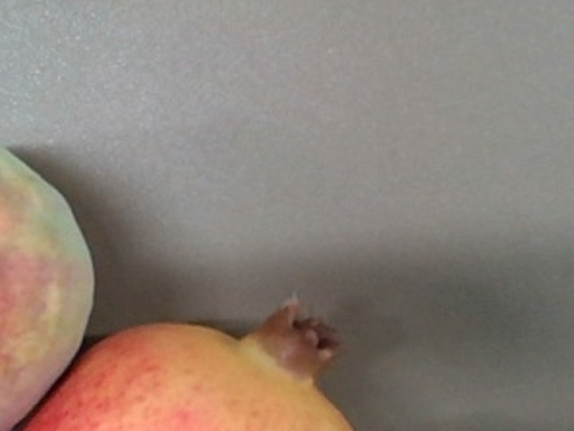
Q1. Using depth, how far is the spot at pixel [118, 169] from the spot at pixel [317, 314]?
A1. Around 0.062 m.

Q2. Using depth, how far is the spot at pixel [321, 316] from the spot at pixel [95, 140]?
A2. Around 0.073 m.

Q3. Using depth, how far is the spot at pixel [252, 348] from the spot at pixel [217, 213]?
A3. Around 0.045 m.

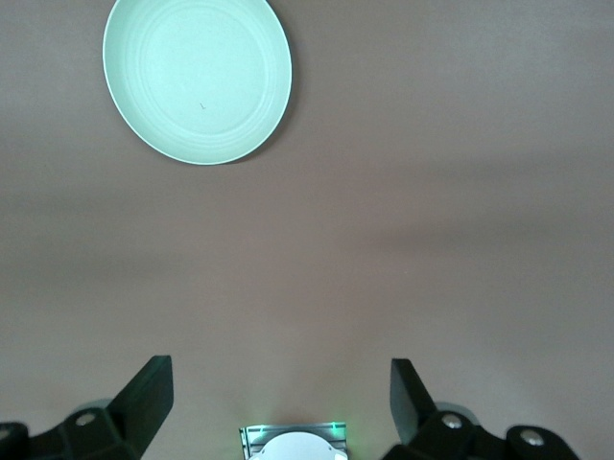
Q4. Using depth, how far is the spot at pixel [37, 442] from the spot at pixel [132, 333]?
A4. Around 0.545 m.

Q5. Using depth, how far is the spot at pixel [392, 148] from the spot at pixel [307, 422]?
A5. Around 0.498 m.

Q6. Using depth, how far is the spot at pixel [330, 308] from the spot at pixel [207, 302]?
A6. Around 0.191 m.

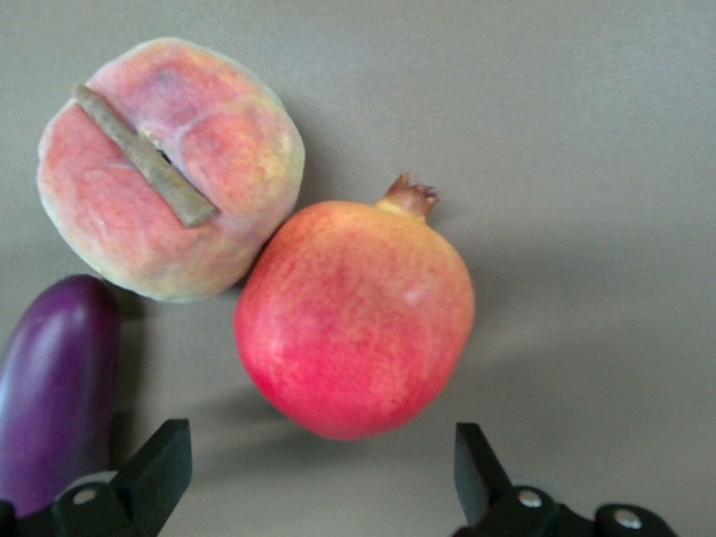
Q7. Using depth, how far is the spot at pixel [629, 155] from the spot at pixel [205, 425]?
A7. Around 0.207 m.

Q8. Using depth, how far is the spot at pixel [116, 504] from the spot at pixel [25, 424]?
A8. Around 0.075 m.

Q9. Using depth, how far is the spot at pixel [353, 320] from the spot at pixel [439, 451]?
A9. Around 0.098 m.

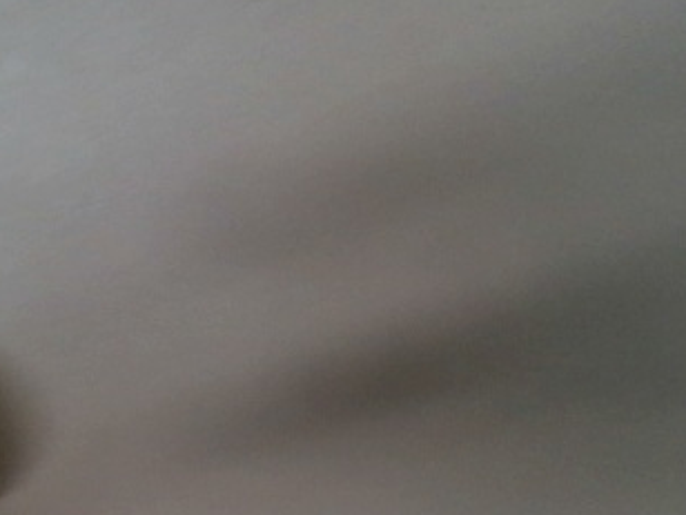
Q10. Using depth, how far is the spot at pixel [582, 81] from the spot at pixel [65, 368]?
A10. Around 0.191 m.

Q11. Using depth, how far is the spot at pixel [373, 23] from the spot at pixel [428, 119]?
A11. Around 0.034 m.

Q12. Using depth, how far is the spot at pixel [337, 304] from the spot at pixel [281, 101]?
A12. Around 0.068 m.

